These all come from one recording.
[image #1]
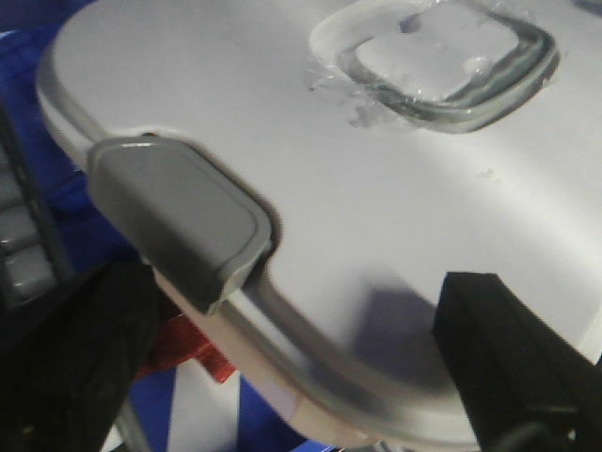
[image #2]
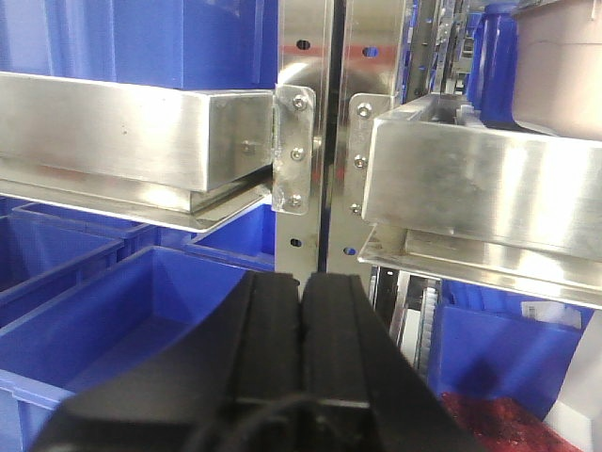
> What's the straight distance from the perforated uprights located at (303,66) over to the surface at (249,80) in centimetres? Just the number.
22.0
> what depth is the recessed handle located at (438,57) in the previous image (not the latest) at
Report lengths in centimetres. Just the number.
16.9
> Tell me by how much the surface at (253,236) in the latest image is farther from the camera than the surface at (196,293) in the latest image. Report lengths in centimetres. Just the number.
15.7
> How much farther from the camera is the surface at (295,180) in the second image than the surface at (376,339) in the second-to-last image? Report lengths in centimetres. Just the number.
36.2
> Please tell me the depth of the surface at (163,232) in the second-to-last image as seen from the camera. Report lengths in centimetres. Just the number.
12.6
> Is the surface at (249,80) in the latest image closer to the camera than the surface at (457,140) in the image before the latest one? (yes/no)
no
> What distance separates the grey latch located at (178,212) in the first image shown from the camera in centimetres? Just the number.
12.8
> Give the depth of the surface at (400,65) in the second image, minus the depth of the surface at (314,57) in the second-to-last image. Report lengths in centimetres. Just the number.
20.7
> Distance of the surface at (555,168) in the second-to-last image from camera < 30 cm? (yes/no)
yes
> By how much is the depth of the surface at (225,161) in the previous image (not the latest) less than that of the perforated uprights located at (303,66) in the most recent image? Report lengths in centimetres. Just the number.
27.4
